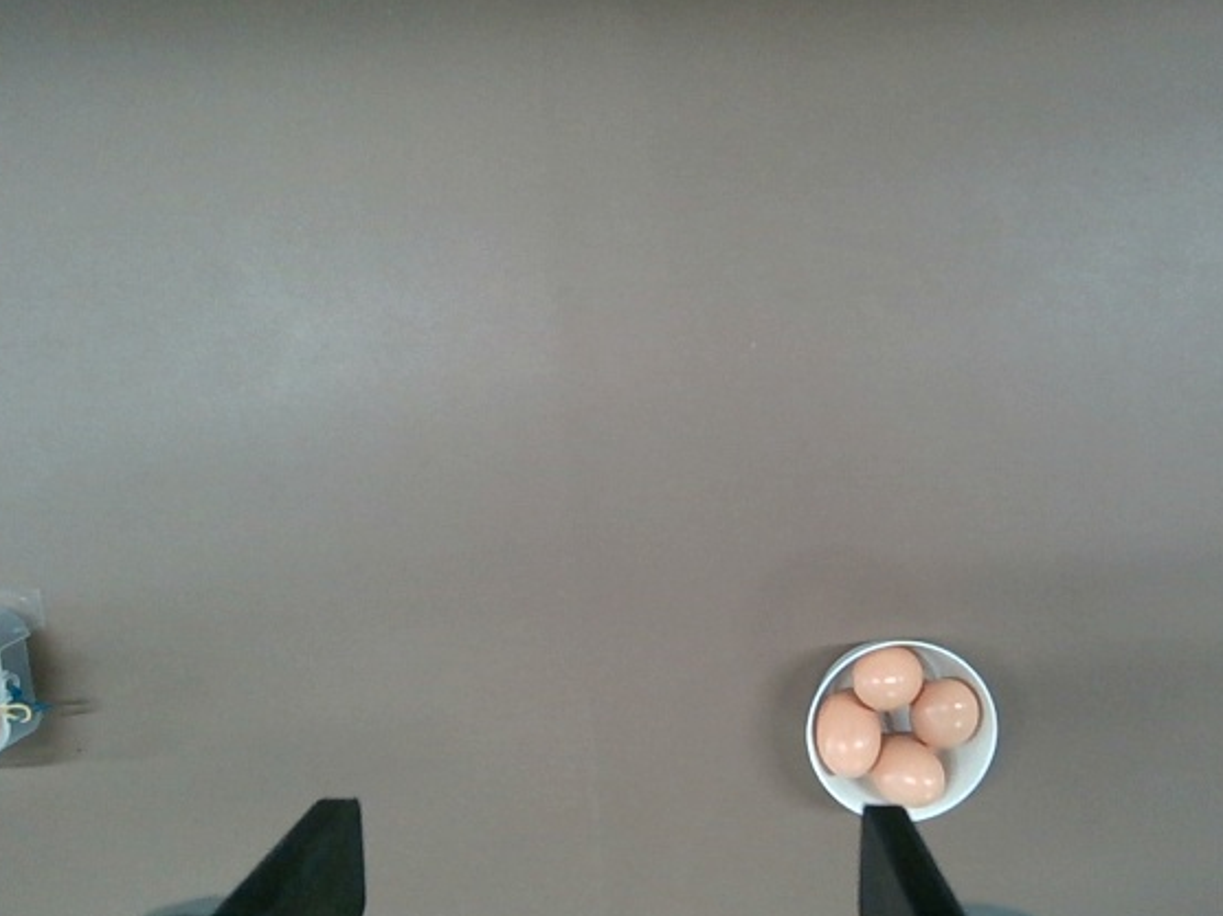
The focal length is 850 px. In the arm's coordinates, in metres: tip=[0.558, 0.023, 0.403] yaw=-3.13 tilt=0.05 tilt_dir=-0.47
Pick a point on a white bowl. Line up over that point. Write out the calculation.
White bowl: at (965, 763)
Where the gripper would land: (677, 545)
Offset right in the picture ≈ 0.180 m
Offset up in the picture ≈ -0.137 m
Picture right, in the arm's axes = (cos(yaw), sin(yaw)) = (cos(-3.13), sin(-3.13)) = (-1.000, -0.012)
Picture up, in the arm's axes = (-sin(yaw), cos(yaw)) = (0.012, -1.000)
Move = offset right · picture right + offset up · picture up = 0.180 · (-1.000, -0.012) + (-0.137) · (0.012, -1.000) = (-0.182, 0.135) m
Goal = tip + move = (0.558, 0.023) + (-0.182, 0.135) = (0.376, 0.158) m
Length of the move = √((-0.182)² + 0.135²) = 0.227 m
Lined up before moving (within 0.02 m)? 0.227 ≥ 0.02, so no
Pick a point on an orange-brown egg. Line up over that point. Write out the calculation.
Orange-brown egg: at (848, 728)
Where the gripper would land: (677, 545)
Offset right in the picture ≈ 0.106 m
Offset up in the picture ≈ -0.111 m
Picture right, in the arm's axes = (cos(yaw), sin(yaw)) = (cos(-3.13), sin(-3.13)) = (-1.000, -0.012)
Picture up, in the arm's axes = (-sin(yaw), cos(yaw)) = (0.012, -1.000)
Move = offset right · picture right + offset up · picture up = 0.106 · (-1.000, -0.012) + (-0.111) · (0.012, -1.000) = (-0.107, 0.110) m
Goal = tip + move = (0.558, 0.023) + (-0.107, 0.110) = (0.451, 0.133) m
Length of the move = √((-0.107)² + 0.110²) = 0.153 m
Lined up before moving (within 0.02 m)? 0.153 ≥ 0.02, so no
